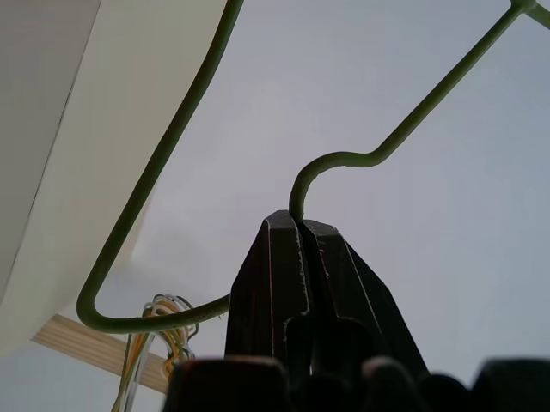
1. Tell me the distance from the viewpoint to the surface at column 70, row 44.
About 25 centimetres from the camera.
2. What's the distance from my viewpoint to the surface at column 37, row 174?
The depth is 28 centimetres.
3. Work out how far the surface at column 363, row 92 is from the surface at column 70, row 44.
About 44 centimetres, straight-line.
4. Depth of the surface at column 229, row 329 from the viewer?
The camera is 6 centimetres from the surface at column 229, row 329.
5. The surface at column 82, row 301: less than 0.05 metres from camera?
No.
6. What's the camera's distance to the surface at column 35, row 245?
Roughly 33 centimetres from the viewpoint.
